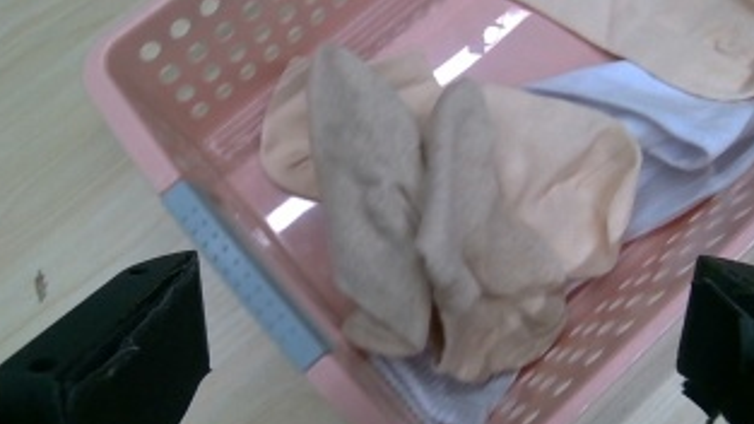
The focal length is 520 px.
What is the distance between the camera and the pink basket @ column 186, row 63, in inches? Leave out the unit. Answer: 8.9
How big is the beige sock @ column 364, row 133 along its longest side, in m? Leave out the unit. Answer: 0.121
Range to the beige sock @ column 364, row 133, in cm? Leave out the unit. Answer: 21.3
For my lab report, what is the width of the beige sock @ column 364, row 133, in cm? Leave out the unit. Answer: 3.9
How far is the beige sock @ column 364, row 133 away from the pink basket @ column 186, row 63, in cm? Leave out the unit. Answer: 8.6
